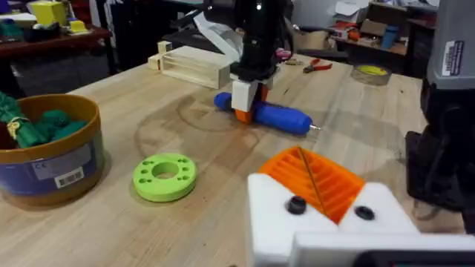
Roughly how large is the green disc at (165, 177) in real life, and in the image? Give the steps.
Real size ~ 8.4 cm
Edge pixels: (133, 177), (195, 177)
Apparent size = 195 - 133 = 62 px
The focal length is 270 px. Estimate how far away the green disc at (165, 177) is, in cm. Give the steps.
Depth = focal length * real size / apparent size = 270 * 8.4 / 62 = 36.6 cm
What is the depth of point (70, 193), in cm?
34.4
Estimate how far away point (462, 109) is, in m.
0.338
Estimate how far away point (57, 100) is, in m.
0.395
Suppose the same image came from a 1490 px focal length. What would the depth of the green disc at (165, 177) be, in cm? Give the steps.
Depth = focal length * real size / apparent size = 1490 * 8.4 / 62 = 201.9 cm
